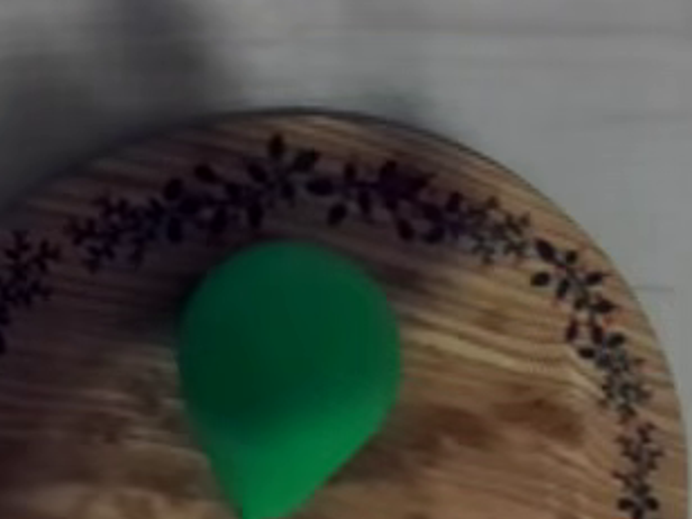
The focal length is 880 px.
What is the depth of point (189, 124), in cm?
24.7
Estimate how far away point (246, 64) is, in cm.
25.1
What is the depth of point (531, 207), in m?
0.280
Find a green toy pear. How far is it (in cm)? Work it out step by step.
Pixel: (290, 371)
Edge pixels: (234, 255), (340, 466)
Apparent size = sqrt((340 - 234)^2 + (466 - 255)^2) = 236 px
Actual size ≈ 6.3 cm
Depth = focal length * actual size / apparent size = 880 * 6.3 / 236 = 23.5 cm
